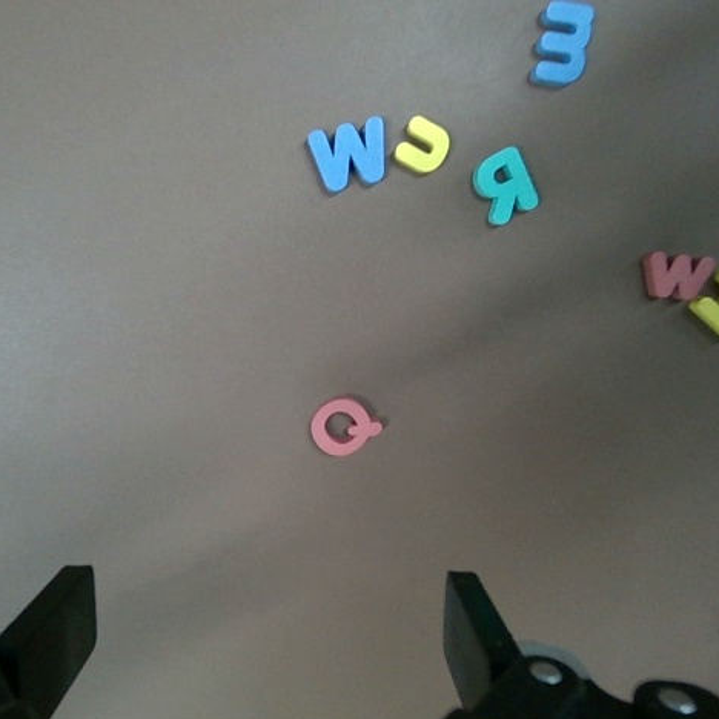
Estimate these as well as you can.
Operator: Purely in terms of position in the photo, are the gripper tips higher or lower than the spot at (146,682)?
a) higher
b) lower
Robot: a
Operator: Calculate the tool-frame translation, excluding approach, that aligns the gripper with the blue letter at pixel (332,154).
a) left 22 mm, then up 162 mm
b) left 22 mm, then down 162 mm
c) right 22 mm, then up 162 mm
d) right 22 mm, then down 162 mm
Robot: c
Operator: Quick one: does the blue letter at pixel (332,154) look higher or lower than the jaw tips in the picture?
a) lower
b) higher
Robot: b
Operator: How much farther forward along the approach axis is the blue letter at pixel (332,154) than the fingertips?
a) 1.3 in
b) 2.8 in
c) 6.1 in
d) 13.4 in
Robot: c
